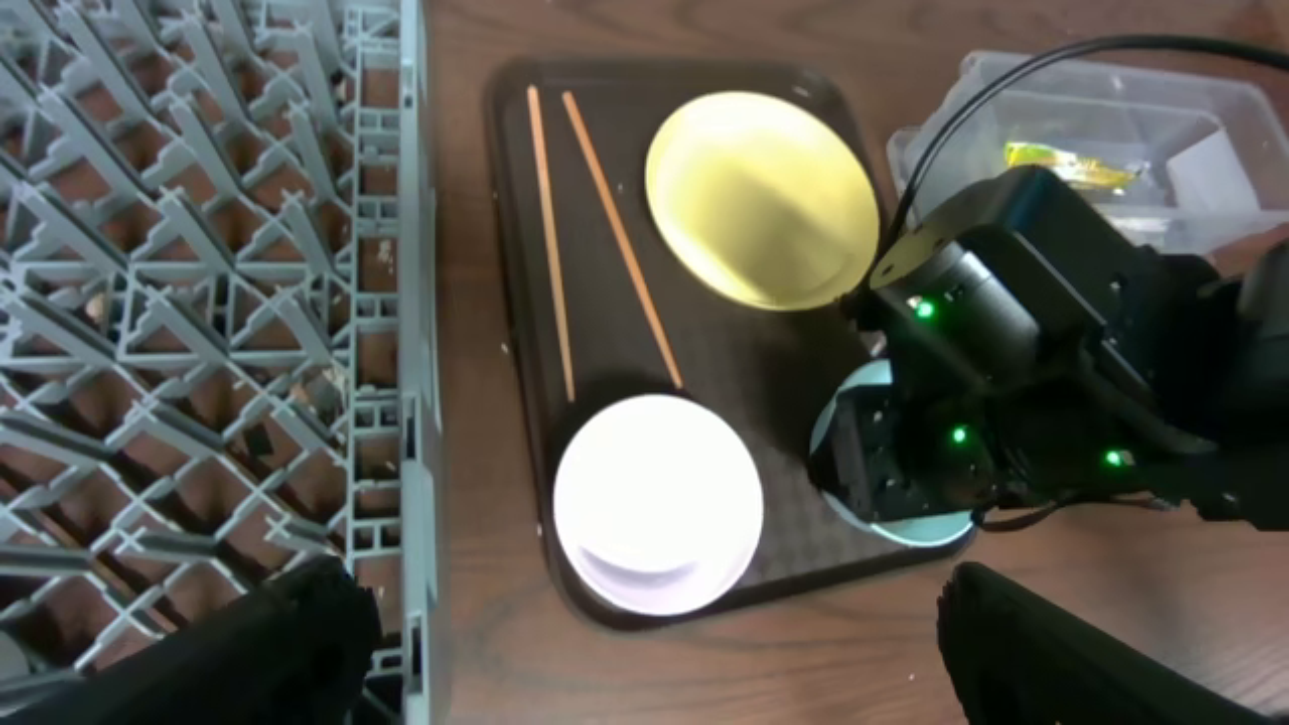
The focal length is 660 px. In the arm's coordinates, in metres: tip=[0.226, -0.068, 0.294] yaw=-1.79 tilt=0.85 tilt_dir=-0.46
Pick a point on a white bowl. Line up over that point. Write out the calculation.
White bowl: at (659, 500)
Spot straight below the gripper: (505, 604)
Offset right in the picture ≈ 0.088 m
Offset up in the picture ≈ 0.061 m
Picture right, in the arm's axes = (cos(yaw), sin(yaw)) = (cos(-1.79), sin(-1.79)) = (-0.217, -0.976)
Picture up, in the arm's axes = (-sin(yaw), cos(yaw)) = (0.976, -0.217)
Move = offset right · picture right + offset up · picture up = 0.088 · (-0.217, -0.976) + 0.061 · (0.976, -0.217) = (0.040, -0.099) m
Goal = tip + move = (0.226, -0.068) + (0.040, -0.099) = (0.266, -0.167) m
Length of the move = √(0.040² + (-0.099)²) = 0.107 m
Lined up before moving (within 0.02 m)? 0.107 ≥ 0.02, so no
